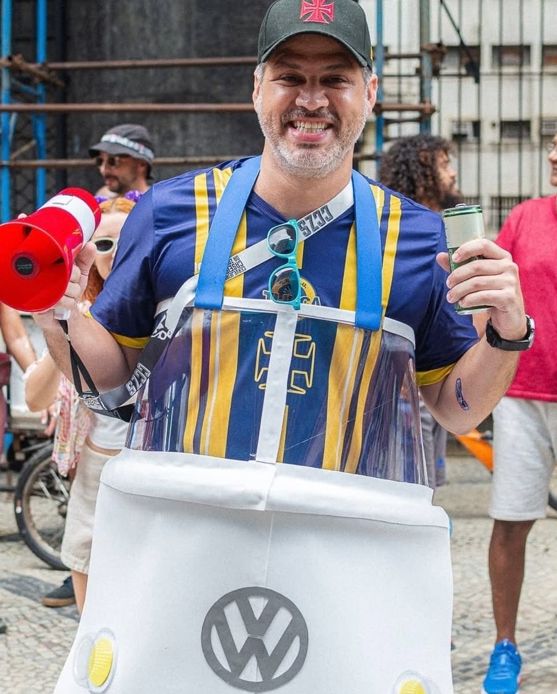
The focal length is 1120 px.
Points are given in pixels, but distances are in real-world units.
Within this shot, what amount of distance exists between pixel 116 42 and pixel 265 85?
6.30 m

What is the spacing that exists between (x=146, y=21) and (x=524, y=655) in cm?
535

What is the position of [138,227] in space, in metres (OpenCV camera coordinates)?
(-0.27, -0.23, 2.13)

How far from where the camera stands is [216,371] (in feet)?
6.39

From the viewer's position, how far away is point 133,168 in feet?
18.8

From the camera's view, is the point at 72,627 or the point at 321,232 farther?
the point at 72,627

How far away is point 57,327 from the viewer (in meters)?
2.04

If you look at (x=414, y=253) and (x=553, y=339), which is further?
(x=553, y=339)

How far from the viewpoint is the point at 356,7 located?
81.9 inches

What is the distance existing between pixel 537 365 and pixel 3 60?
4732 millimetres

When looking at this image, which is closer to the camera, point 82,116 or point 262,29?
point 262,29

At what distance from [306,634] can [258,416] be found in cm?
37

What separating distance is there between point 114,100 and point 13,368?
2327mm

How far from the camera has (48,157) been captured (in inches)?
376

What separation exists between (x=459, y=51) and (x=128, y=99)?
390 centimetres

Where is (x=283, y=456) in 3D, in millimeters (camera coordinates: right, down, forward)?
(9, 185, 1888)

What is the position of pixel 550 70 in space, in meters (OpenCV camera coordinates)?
(9.06, -9.21, 37.46)

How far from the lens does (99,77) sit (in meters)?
8.18

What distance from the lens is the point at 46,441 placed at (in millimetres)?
7132

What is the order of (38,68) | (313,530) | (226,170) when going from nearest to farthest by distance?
(313,530)
(226,170)
(38,68)

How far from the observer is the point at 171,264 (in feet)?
6.67

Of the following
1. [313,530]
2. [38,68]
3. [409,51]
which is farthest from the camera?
[409,51]

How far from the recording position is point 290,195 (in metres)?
2.05
